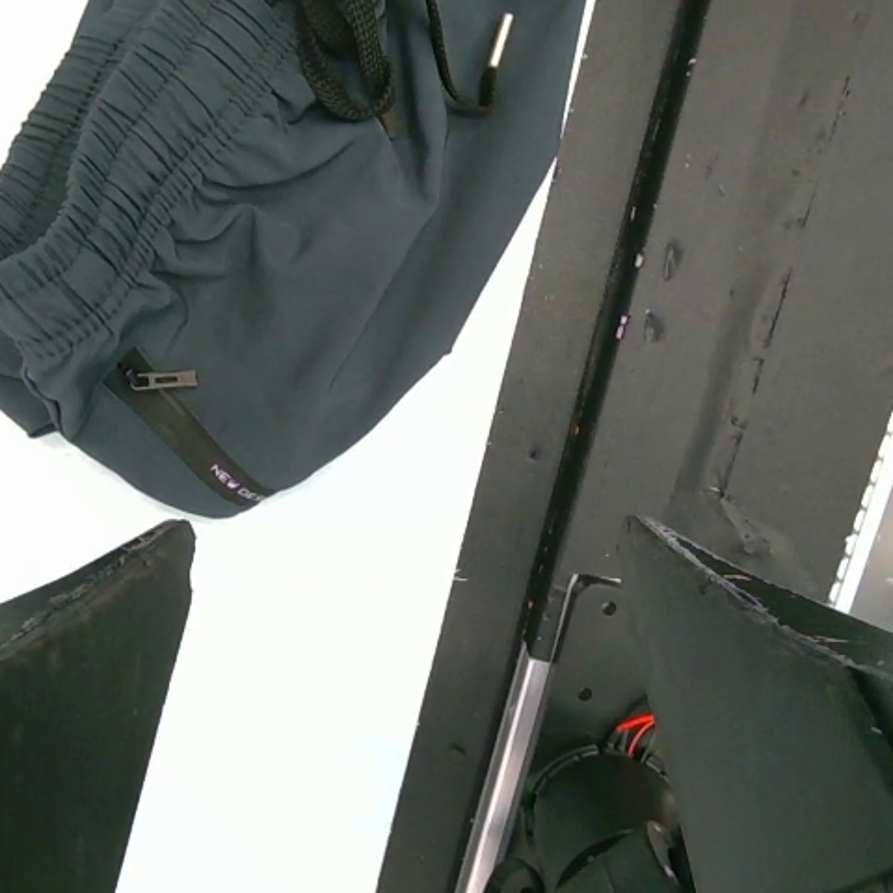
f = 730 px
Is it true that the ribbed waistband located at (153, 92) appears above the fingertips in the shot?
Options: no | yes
yes
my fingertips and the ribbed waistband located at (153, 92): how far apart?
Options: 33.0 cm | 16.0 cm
16.0 cm
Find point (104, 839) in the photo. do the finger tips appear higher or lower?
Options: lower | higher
higher
